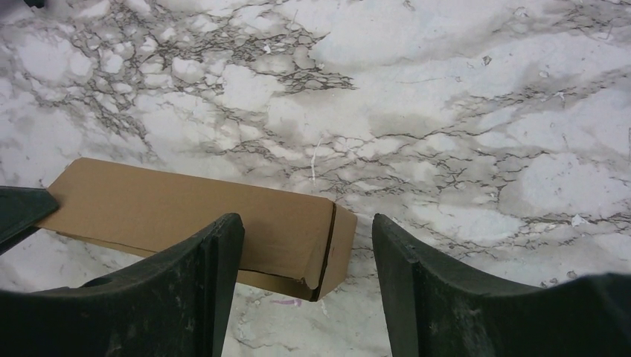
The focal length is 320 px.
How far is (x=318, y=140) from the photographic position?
272 mm

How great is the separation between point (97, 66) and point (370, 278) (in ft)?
1.145

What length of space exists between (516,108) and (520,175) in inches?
2.00

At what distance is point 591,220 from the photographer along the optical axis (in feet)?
0.720

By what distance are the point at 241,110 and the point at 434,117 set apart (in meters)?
0.166

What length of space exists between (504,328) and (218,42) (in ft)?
1.071

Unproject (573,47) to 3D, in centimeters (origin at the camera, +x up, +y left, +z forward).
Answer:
(9.8, -18.9, 23.6)

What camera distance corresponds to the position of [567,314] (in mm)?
37

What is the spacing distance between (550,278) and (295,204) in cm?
18.8

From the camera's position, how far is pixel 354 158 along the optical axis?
263mm

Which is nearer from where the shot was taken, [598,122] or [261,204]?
[261,204]

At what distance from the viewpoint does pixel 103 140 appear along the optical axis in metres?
0.325

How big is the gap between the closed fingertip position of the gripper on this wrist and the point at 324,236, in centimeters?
2.2

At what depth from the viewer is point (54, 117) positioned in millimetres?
344

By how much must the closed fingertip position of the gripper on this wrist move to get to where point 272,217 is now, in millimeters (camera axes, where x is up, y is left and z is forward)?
(0, 18, 18)

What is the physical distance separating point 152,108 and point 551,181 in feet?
1.143

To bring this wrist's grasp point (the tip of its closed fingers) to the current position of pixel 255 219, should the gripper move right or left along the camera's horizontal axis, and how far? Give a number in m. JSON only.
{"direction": "left", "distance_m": 0.027}

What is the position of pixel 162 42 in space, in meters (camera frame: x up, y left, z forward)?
(0.139, 0.156, 0.323)

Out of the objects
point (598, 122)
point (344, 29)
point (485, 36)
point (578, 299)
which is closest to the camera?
point (578, 299)

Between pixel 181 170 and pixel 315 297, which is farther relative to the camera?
pixel 181 170

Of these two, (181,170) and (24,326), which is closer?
(24,326)

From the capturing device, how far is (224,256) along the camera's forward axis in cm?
11.9

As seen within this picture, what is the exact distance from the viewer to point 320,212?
6.55 inches

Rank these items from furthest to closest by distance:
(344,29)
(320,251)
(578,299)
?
(344,29) → (320,251) → (578,299)

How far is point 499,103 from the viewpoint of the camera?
24.3 centimetres

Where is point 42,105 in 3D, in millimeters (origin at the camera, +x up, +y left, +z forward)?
(83, 301, 350)

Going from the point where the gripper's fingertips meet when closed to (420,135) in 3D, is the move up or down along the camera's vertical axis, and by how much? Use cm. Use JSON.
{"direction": "up", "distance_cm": 5.4}
